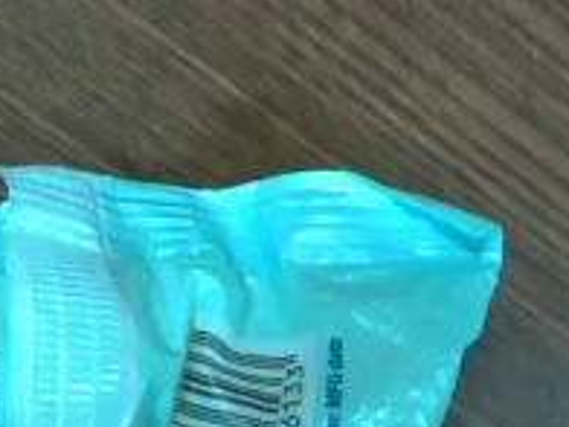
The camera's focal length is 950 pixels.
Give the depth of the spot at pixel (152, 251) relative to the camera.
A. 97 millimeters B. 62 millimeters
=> A
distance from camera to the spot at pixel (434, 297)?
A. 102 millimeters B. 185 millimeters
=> A
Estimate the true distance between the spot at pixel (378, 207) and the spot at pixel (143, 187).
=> 25 millimeters
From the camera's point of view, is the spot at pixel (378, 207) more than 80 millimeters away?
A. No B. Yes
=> B
